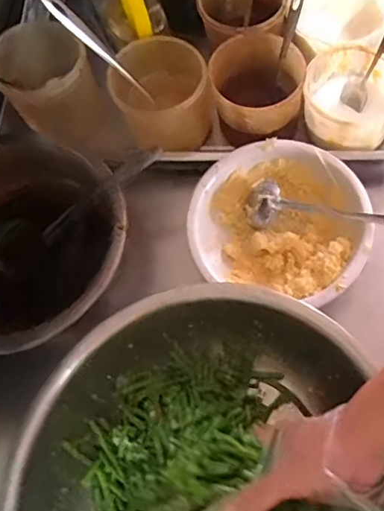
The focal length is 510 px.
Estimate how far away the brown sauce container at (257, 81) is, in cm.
71.8
